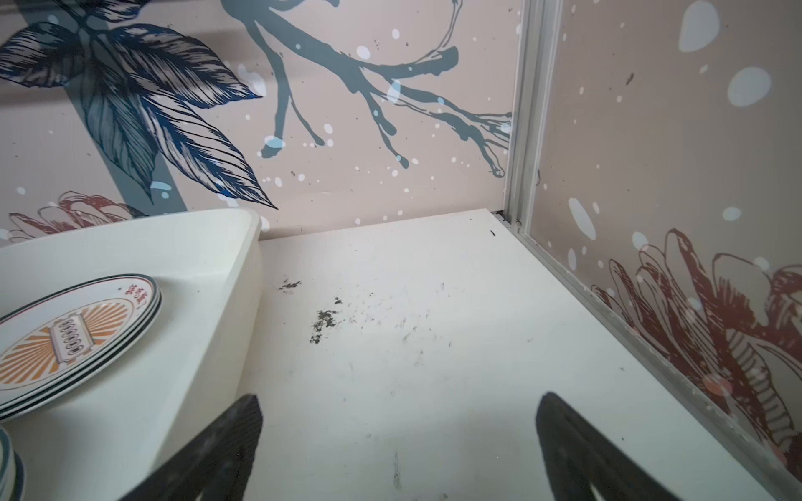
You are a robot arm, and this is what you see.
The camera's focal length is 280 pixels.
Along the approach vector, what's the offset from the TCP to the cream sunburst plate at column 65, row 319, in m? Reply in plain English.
The approach depth from the fingertips to the cream sunburst plate at column 65, row 319 is about 0.187 m.
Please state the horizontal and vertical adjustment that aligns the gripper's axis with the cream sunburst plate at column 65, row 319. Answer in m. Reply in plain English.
Aligning the claw with the cream sunburst plate at column 65, row 319 in the tool frame takes 0.383 m left and 0.124 m down.
